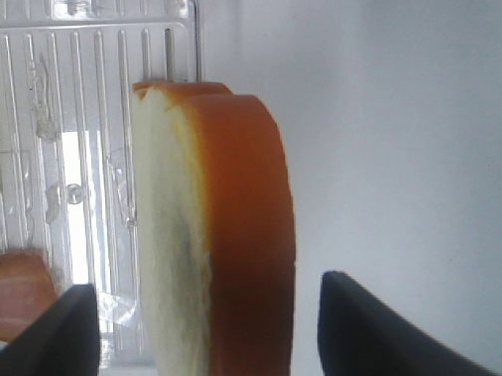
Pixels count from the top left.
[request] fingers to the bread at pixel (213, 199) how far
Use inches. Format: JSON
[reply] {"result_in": 1.2}
